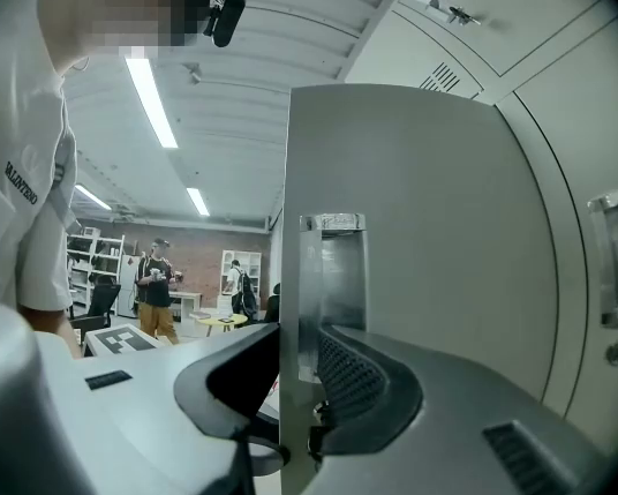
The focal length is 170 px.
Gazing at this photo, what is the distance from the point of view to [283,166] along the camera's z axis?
2.491 metres

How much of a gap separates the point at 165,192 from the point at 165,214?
1.226 meters

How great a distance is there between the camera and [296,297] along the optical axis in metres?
0.110

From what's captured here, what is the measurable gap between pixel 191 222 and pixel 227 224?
3.150 feet

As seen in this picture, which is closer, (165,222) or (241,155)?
(241,155)

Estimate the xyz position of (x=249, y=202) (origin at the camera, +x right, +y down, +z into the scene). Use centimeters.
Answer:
(-130.5, -99.0, 363.8)

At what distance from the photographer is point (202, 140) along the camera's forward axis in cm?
177.4

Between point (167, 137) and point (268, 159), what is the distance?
53.40 inches

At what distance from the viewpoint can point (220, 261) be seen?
421.6cm

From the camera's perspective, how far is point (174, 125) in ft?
4.732

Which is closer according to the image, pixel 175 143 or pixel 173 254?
pixel 175 143

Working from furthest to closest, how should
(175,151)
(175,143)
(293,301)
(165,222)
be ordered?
(165,222) → (175,151) → (175,143) → (293,301)

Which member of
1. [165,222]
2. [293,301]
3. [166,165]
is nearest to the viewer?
[293,301]

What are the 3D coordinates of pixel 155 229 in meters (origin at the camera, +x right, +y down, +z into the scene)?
(-4.147, -0.460, 3.727)

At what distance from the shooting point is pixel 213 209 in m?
3.876

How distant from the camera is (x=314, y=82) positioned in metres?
1.220

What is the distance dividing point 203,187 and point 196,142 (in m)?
1.234

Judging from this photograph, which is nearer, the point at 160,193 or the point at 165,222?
the point at 160,193

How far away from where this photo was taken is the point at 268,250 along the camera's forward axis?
462.2 cm

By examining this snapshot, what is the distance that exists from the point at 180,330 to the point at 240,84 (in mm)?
4381

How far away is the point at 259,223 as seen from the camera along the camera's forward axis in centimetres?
461.9

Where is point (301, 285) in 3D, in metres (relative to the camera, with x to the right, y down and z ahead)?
(-0.005, 0.024, 0.110)

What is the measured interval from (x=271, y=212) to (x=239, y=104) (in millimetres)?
2947
